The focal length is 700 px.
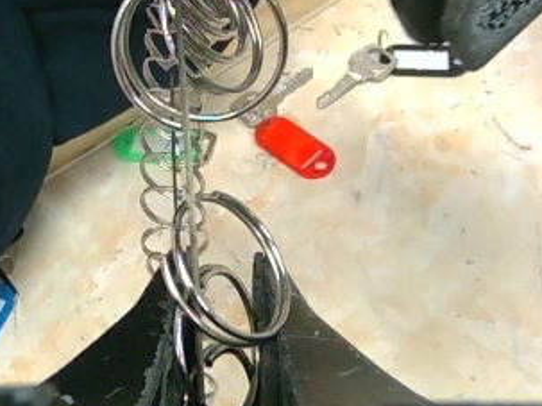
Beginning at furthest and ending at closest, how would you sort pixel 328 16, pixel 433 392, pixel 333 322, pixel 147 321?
pixel 328 16 → pixel 333 322 → pixel 433 392 → pixel 147 321

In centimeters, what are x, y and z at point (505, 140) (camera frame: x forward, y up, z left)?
(35.7, 3.2, -11.7)

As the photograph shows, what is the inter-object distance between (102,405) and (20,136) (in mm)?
258

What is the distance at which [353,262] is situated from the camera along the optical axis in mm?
327

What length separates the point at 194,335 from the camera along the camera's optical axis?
113 mm

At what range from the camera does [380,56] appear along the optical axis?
0.397m

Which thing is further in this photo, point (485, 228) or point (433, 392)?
point (485, 228)

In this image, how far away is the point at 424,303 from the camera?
1.025 feet

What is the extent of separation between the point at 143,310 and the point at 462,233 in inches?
9.68

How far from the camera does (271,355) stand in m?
0.094

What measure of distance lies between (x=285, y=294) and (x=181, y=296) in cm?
1.7

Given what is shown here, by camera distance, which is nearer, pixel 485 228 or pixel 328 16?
pixel 485 228

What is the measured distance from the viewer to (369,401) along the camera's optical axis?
0.075m

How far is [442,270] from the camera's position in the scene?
320 millimetres

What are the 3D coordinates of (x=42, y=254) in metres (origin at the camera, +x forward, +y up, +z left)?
(0.346, -0.026, 0.115)

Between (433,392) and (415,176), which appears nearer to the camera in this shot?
(433,392)

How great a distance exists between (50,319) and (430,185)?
193 mm

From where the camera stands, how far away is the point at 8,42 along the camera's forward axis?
31.6cm

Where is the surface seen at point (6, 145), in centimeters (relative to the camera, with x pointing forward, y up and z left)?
(30.1, 2.5, 11.7)

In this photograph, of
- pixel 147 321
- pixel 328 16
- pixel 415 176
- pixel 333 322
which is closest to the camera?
pixel 147 321

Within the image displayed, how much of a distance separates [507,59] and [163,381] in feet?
1.154

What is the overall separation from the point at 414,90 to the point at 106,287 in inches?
7.59

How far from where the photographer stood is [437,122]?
14.51 inches
